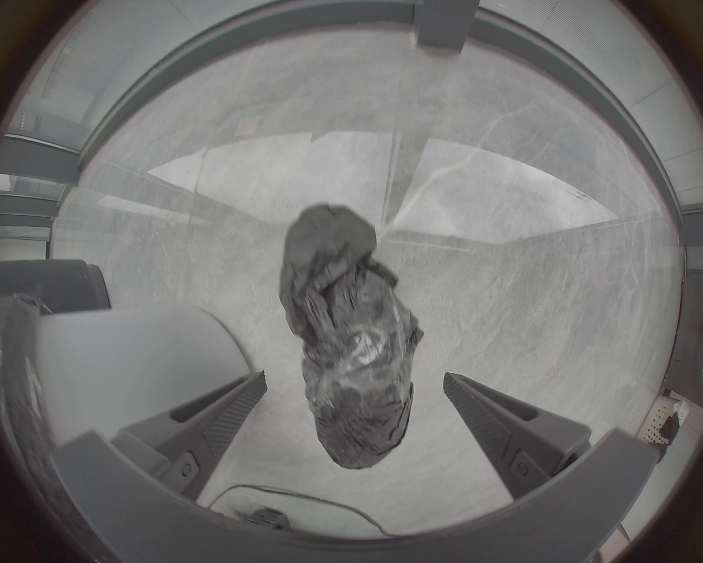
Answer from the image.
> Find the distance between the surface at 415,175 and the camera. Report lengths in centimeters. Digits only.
16
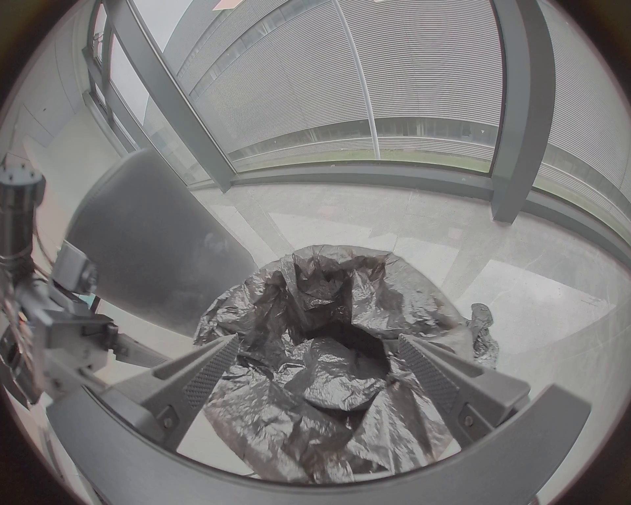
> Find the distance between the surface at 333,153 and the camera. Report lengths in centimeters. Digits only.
66
